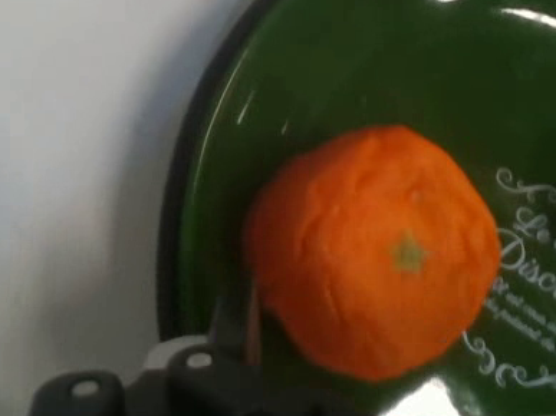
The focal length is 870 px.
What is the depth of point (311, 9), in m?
0.245
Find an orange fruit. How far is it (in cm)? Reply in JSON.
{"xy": [375, 248], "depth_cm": 20.5}
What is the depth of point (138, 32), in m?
0.250
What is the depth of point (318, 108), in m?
0.255
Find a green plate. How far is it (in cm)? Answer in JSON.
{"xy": [300, 49], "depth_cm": 24.8}
